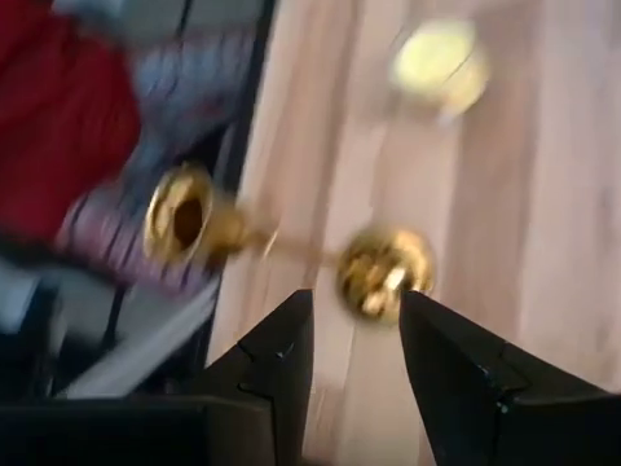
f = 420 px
Q: Find the depth of the point at (x=329, y=69). I need it in cm.
A: 33.3 cm
Q: Distance between the point at (x=400, y=266) and the point at (x=360, y=326) please
I need it in cm.
A: 4.8 cm
Q: At what distance from the camera does the point at (x=321, y=22) appear, in cm?
A: 34.8 cm
Q: How far does the point at (x=399, y=216) sit from the point at (x=321, y=22), in cm?
A: 18.8 cm
Q: What's farther from the viewpoint: the point at (x=399, y=216) or the point at (x=264, y=123)?
A: the point at (x=264, y=123)
